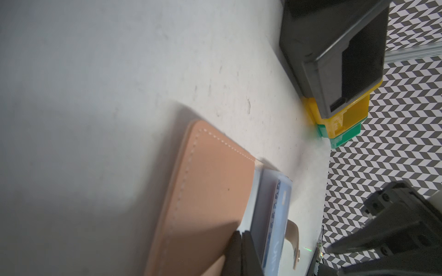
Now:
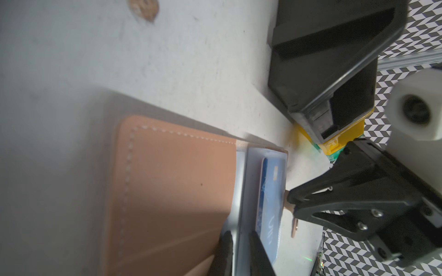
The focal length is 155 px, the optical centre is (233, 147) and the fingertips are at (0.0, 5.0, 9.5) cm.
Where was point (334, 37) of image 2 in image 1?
out of view
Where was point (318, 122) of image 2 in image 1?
[328, 87]
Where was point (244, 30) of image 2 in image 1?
out of view
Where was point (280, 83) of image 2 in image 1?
[292, 39]
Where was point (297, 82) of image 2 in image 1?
[311, 35]
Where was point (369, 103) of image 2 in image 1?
[377, 74]
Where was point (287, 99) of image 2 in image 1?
[299, 55]
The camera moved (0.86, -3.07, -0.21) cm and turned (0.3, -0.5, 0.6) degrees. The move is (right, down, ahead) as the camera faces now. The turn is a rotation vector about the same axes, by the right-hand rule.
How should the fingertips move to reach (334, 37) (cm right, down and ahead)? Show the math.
In image 1: out of view, so can't triangulate
Depth by eye ~ 10.3 cm
Right of the camera ~ 6.7 cm
Down from the camera ~ -6.9 cm
From the fingertips = (right, down, depth) - fingertips = (6.7, -6.9, 10.3) - (0.0, 5.0, 9.5) = (6.7, -11.9, 0.8) cm
Is that point where the fingertips would close? no
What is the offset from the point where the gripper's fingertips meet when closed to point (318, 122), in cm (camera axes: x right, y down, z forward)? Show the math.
In image 1: (328, 87)
Lens distortion: small
Corrected for the turn = (328, 87) rotated by (-0.3, 0.5, -0.6) degrees = (329, 87)
Shift in y = 87 - 122 = -35 px
Pixels from centre = 87 - 147 = -60 px
Depth = (focal length * move down - pixels from centre * move ahead) / shift = (155 * (-3.07) - (-60) * (-0.21)) / (-35) = (-475.85 - 12.6) / (-35) = -488.45 / (-35) = 14.0 cm
Right of the camera = (x - centre x) * depth / focal length = (318 - 233) * 14.0 / 155 = 7.7 cm
Down from the camera = (y - centre y) * depth / focal length = (122 - 147) * 14.0 / 155 = -2.3 cm
From the fingertips = (right, down, depth) - fingertips = (7.7, -2.3, 14.0) - (0.0, 5.0, 9.5) = (7.7, -7.3, 4.5) cm
Is that point where the fingertips would close? no
